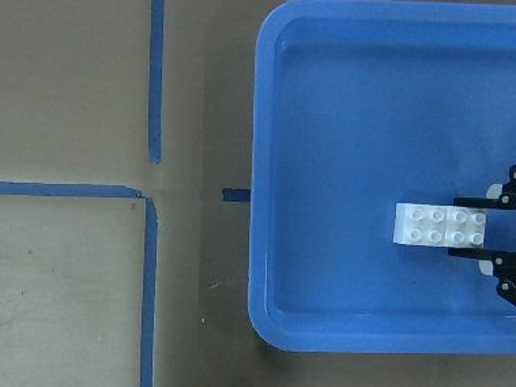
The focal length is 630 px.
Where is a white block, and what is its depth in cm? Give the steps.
Pixel: (429, 225)
Opposite edges: (395, 223), (484, 228)
Size in the image = √((484 − 395)² + (228 − 223)²) = 89 px
Real size ≈ 6.7 cm
Depth = focal length × real size ÷ size in the image = 630 × 6.7 ÷ 89 = 47.4 cm
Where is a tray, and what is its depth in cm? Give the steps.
Pixel: (390, 102)
Opposite edges: (425, 352), (429, 3)
Size in the image = √((429 − 425)² + (352 − 3)²) = 349 px
Real size ≈ 26.4 cm
Depth = focal length × real size ÷ size in the image = 630 × 26.4 ÷ 349 = 47.7 cm
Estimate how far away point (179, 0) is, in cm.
49.5
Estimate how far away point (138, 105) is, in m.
0.501
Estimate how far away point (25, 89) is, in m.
0.498
